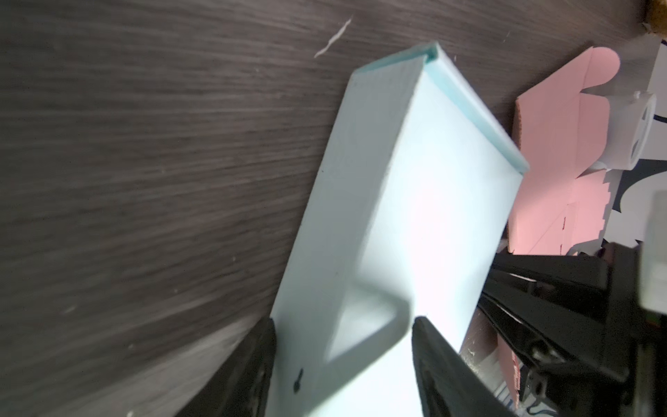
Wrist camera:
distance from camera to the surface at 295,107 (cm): 9.5
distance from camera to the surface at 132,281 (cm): 7.9
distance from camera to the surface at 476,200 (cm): 10.7
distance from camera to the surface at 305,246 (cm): 9.8
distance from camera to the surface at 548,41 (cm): 19.4
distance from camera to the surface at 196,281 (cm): 8.9
